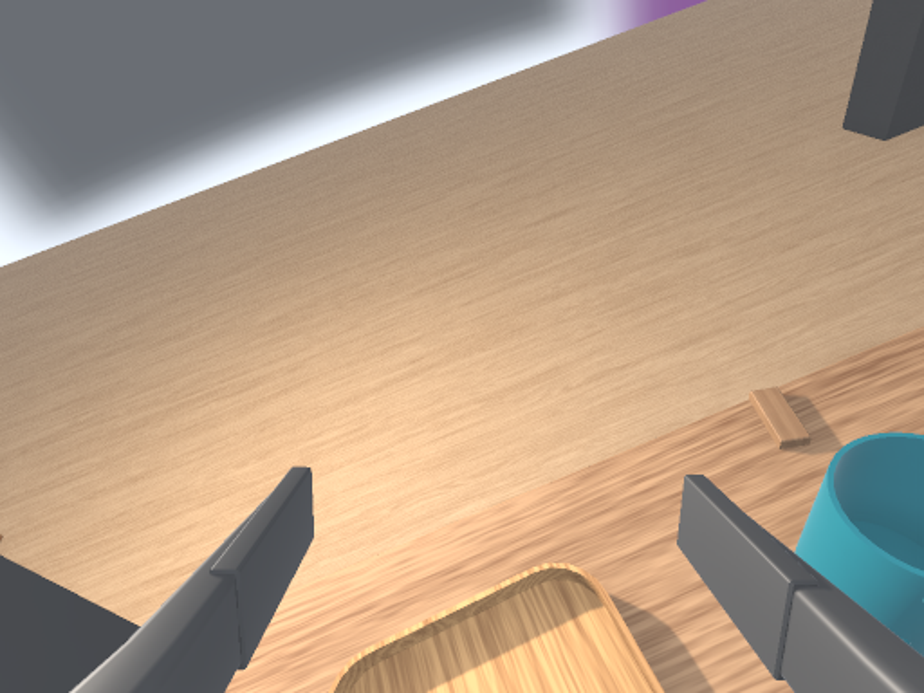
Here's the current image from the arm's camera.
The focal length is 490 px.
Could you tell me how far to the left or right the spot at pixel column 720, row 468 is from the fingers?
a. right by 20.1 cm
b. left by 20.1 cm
a
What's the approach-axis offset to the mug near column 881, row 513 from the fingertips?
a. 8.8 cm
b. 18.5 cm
b
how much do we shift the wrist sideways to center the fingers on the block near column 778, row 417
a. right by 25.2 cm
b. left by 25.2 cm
a
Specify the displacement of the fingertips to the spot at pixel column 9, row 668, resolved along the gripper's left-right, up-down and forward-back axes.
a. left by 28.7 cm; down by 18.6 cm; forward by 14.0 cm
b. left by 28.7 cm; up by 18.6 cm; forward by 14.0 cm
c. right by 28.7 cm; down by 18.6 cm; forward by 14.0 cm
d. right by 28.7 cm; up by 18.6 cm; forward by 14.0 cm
a
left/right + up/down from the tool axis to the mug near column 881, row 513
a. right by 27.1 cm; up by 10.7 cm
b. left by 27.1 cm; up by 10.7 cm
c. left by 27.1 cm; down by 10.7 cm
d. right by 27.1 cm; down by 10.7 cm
d
